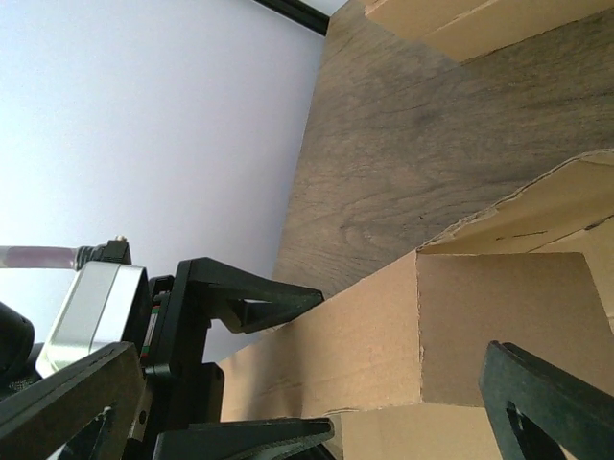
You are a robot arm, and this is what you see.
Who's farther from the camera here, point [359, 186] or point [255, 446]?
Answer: Looks like point [359, 186].
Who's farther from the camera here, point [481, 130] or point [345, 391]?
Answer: Looks like point [481, 130].
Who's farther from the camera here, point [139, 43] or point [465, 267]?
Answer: Looks like point [139, 43].
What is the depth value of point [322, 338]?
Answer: Approximately 18.8 centimetres.
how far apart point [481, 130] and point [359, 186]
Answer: They're about 19.6 centimetres apart.
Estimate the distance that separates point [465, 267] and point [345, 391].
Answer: Close to 7.1 centimetres.
